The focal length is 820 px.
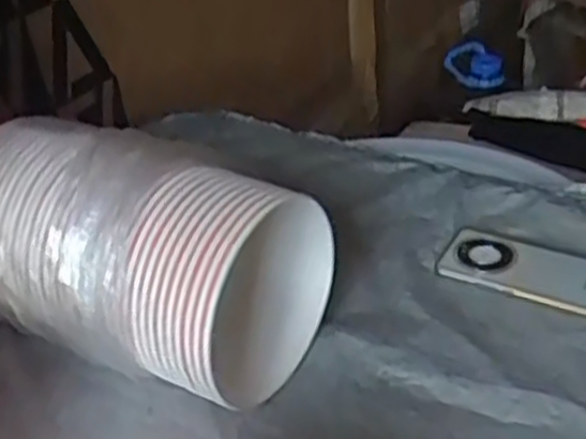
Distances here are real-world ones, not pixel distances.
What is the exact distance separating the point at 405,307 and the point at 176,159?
0.766 ft

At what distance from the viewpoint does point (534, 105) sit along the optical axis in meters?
1.303

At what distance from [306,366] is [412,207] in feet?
0.778

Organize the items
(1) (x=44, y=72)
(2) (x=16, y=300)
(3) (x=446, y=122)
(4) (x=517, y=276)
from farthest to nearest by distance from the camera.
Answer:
1. (3) (x=446, y=122)
2. (1) (x=44, y=72)
3. (4) (x=517, y=276)
4. (2) (x=16, y=300)

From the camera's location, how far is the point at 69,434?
608 mm

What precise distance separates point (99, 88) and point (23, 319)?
35.6 centimetres

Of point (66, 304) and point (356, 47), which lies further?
point (356, 47)

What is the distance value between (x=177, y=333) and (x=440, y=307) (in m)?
0.247

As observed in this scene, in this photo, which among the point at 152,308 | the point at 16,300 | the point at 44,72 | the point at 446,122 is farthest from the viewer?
the point at 446,122

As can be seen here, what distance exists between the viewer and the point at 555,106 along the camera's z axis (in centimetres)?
129.5

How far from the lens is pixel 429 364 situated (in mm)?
646

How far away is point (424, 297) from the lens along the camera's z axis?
71.4 cm

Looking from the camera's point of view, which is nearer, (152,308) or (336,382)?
(152,308)

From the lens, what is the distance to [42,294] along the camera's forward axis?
23.91 inches

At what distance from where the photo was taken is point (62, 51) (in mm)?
863

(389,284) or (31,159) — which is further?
(389,284)

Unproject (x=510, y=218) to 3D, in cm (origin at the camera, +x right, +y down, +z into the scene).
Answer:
(21.4, -0.1, 81.1)

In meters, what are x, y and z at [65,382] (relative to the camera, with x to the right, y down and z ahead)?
(-0.179, 0.129, 0.647)

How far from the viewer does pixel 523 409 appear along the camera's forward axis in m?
0.613

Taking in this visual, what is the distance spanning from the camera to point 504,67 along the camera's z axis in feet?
4.809

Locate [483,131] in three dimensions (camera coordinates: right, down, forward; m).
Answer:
(0.281, -0.130, 1.213)

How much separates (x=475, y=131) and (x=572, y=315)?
0.546m

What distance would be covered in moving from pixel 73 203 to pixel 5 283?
0.301 feet
